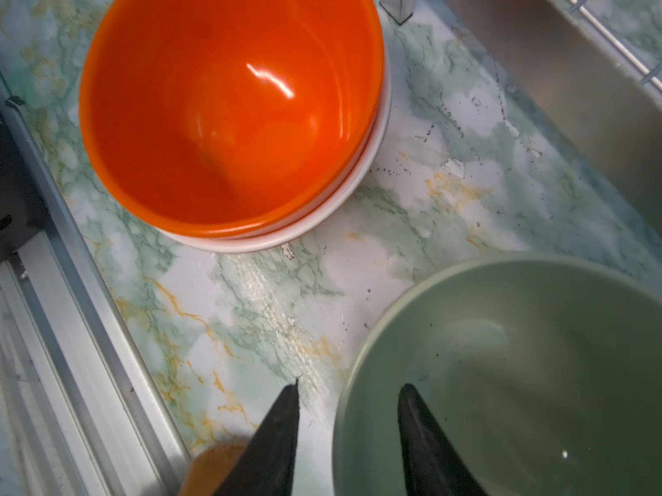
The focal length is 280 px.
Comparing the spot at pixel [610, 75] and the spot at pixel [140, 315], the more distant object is the spot at pixel [140, 315].
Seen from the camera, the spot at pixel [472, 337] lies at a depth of 129 mm.
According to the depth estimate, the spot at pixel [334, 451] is 85 mm from the camera.
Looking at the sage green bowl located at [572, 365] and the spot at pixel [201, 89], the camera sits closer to the sage green bowl located at [572, 365].
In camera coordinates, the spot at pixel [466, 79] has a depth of 155 mm.
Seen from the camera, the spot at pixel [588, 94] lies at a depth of 99 mm.
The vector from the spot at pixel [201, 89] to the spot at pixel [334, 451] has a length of 152 mm.
